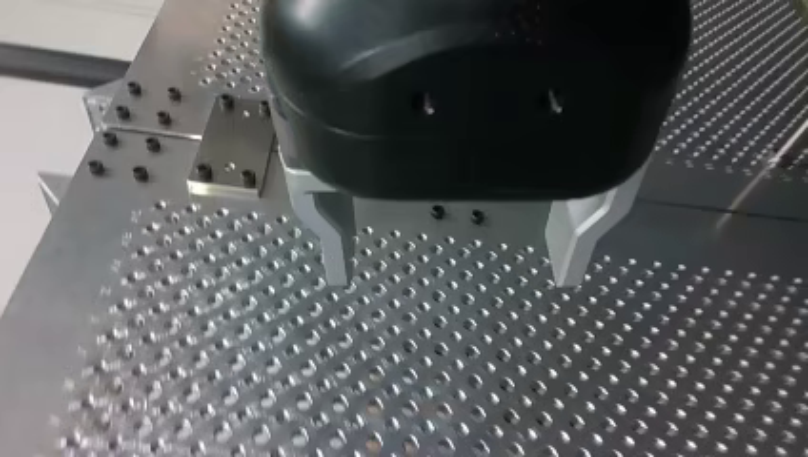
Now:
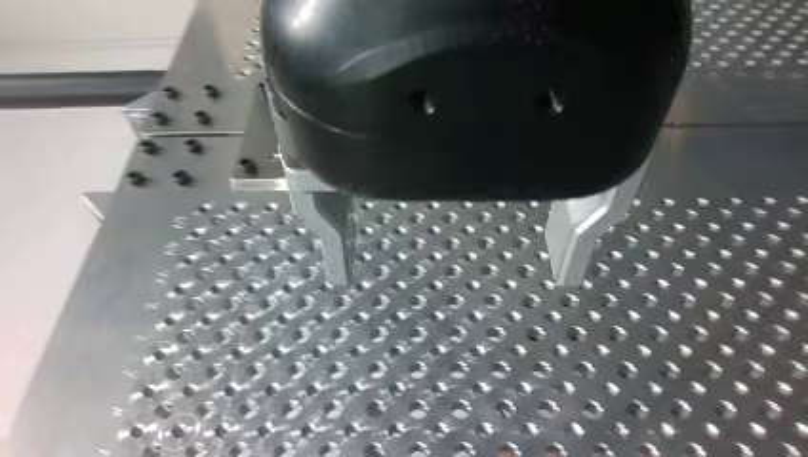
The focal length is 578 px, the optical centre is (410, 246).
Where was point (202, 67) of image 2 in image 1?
[167, 69]
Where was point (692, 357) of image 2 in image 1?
[561, 380]
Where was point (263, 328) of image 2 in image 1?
[209, 322]
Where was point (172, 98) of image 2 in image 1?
[135, 93]
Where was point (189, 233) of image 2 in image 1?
[144, 227]
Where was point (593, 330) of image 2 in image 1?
[488, 351]
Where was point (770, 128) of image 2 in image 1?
[648, 200]
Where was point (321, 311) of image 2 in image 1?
[264, 312]
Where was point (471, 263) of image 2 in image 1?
[396, 284]
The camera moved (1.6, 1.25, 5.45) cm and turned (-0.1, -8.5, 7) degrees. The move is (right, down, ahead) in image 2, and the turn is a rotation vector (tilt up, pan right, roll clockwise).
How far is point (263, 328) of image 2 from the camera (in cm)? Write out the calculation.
Same point in image 1: (209, 322)
Lens distortion: small
Corrected for the turn = (209, 322) rotated by (0.1, 8.5, -7) degrees = (311, 336)
Disparity in x = 311 − 263 = 48 px
Pixels from centre = 311 − 410 = -99 px
Depth = (focal length × move right − pixels from centre × move ahead) / disparity = (578 × 1.6 − (-99) × 5.45) / 48 = (924.8 − (-539.55)) / 48 = 1464.35 / 48 = 30.5 cm
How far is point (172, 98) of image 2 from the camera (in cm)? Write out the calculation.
Same point in image 1: (135, 93)
Lens distortion: small
Corrected for the turn = (135, 93) rotated by (0.1, 8.5, -7) degrees = (218, 128)
Disparity in x = 218 − 172 = 46 px
Pixels from centre = 218 − 410 = -192 px
Depth = (focal length × move right − pixels from centre × move ahead) / disparity = (578 × 1.6 − (-192) × 5.45) / 46 = (924.8 − (-1046.4)) / 46 = 1971.2 / 46 = 42.9 cm
